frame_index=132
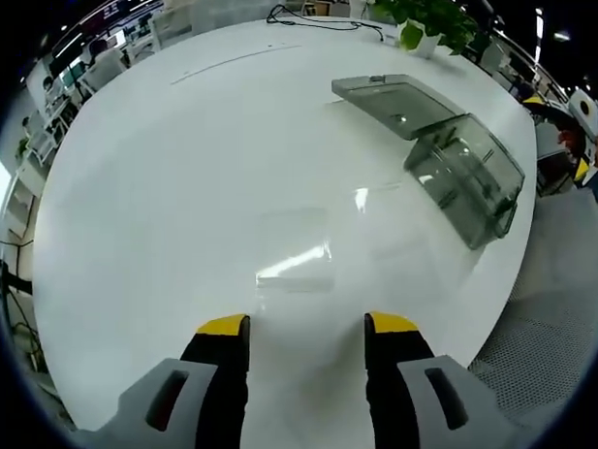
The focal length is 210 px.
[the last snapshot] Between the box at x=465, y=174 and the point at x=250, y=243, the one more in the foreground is the point at x=250, y=243.
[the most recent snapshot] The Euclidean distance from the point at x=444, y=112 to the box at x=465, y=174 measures 9.0cm.
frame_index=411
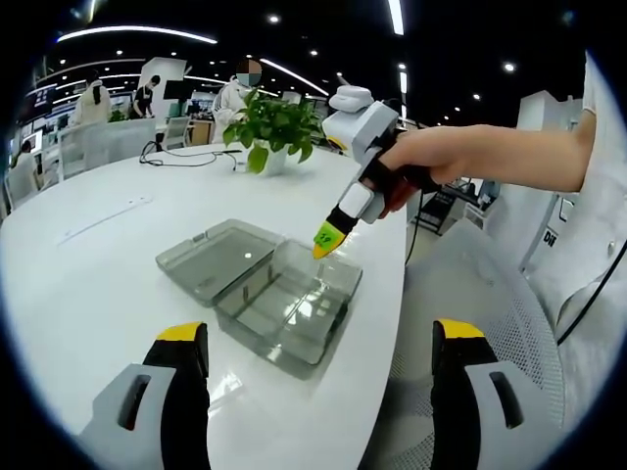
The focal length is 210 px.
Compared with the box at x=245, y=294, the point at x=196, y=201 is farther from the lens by 19.9cm.
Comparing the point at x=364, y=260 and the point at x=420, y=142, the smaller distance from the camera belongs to the point at x=420, y=142.
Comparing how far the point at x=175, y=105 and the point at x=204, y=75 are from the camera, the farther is the point at x=204, y=75.
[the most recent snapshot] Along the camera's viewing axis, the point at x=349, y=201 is 18.9cm out.
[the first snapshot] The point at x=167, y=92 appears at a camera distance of 24.8cm.
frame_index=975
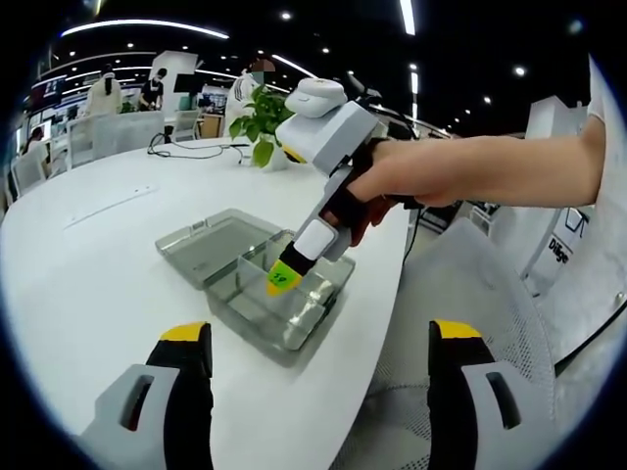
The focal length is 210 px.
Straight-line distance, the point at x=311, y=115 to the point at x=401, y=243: 40.4cm.
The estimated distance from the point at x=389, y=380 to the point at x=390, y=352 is 4.4cm.
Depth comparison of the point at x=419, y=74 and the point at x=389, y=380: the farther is the point at x=419, y=74.
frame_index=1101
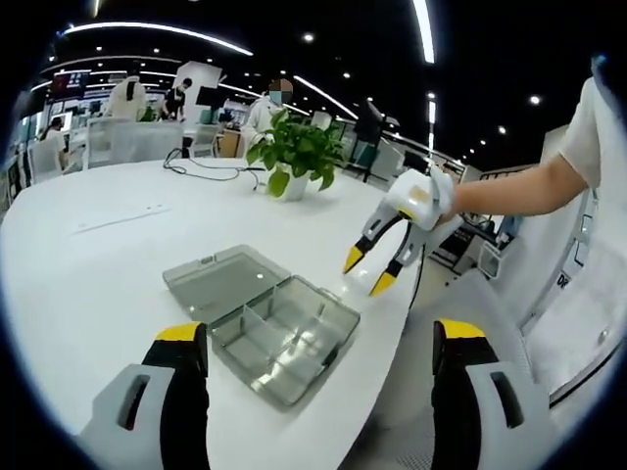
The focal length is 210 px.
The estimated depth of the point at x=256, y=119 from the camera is 135.0cm.
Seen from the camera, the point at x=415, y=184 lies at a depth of 21.9cm.
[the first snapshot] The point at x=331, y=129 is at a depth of 19.3cm.
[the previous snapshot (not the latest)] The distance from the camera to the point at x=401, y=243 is 46.6cm.
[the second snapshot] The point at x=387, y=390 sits 17.3cm from the camera.
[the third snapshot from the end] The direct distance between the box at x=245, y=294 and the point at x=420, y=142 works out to 24.5cm.
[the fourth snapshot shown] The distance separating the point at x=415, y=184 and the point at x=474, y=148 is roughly 581.6cm.
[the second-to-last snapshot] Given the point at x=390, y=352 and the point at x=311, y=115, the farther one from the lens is the point at x=390, y=352.
